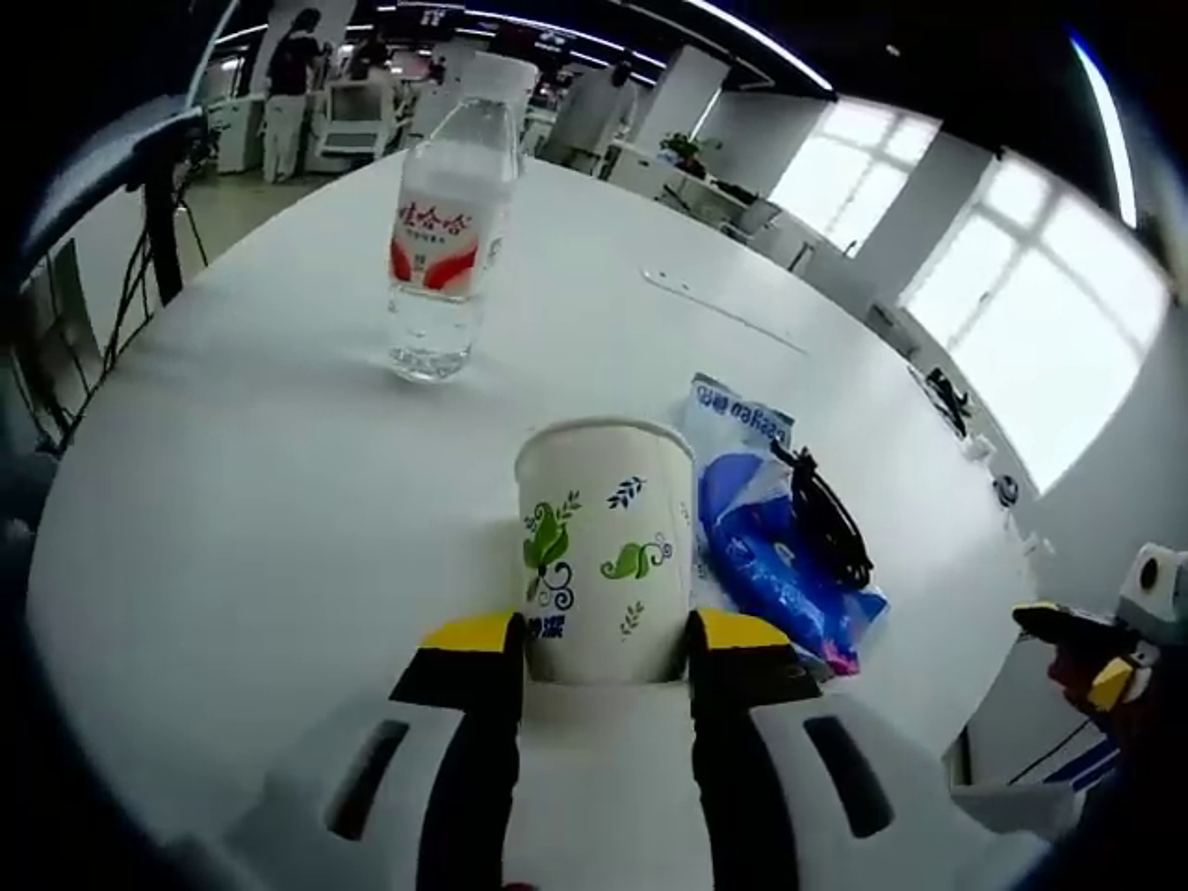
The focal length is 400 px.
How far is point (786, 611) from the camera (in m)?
0.179
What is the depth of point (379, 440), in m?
0.179
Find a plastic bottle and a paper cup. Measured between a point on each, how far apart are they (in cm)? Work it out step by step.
Plastic bottle: pixel (464, 171), depth ≈ 12.6 cm
Paper cup: pixel (604, 481), depth ≈ 11.3 cm
Gap across the image ≈ 13.5 cm
Depth gap = 12.6 − 11.3 = 1.3 cm
Straight-line distance = √(gap across the image² + depth gap²) = √(13.5² + 1.3²) = 13.6 cm
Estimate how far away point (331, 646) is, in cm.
11.2
